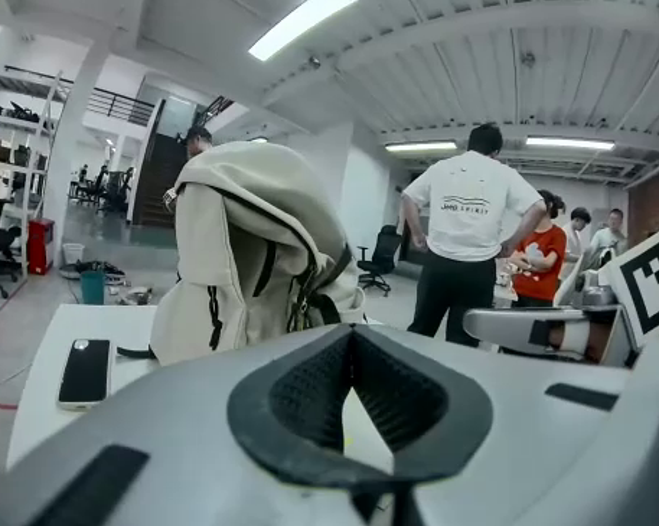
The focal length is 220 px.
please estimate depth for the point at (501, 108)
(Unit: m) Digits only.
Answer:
1.850
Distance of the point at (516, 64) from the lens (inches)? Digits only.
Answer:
42.0
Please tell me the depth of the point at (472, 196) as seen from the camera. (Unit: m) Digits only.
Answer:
0.885
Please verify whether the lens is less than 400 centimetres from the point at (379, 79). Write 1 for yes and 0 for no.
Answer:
1
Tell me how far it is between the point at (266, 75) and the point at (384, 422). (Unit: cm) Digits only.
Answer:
350.5
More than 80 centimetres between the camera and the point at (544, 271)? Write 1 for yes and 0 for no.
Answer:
1
